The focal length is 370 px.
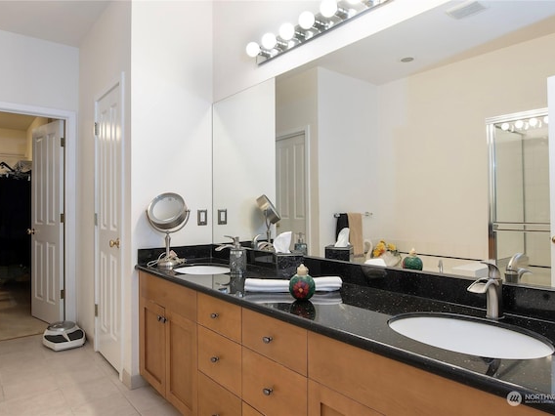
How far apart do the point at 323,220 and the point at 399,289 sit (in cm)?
55

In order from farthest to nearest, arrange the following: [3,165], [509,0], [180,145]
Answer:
[3,165]
[180,145]
[509,0]

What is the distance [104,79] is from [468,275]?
283 centimetres

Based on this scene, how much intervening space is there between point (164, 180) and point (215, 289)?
1141 mm

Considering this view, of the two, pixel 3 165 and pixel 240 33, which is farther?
pixel 3 165

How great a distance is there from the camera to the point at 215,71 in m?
2.77

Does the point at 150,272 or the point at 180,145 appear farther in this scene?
the point at 180,145

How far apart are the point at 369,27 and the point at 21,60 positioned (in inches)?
126

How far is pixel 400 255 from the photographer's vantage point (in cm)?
159

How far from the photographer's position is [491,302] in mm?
1177

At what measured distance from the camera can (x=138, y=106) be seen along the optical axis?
241 centimetres

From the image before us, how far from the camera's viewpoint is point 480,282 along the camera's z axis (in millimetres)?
1212

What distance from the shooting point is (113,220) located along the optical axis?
105 inches

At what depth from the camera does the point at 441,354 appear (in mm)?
861

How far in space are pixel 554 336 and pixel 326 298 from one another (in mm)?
707

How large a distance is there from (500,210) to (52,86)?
377 cm

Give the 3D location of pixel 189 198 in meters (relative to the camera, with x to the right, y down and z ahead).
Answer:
(-0.64, -0.07, 2.67)

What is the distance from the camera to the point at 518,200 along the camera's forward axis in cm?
123

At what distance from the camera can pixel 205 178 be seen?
2751 mm

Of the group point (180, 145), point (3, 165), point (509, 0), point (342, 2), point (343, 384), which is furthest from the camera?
point (3, 165)

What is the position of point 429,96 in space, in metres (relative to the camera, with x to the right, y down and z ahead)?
(0.60, -0.44, 1.49)

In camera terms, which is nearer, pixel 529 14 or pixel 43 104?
pixel 529 14

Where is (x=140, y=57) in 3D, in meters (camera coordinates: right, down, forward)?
(-0.90, -0.99, 2.43)
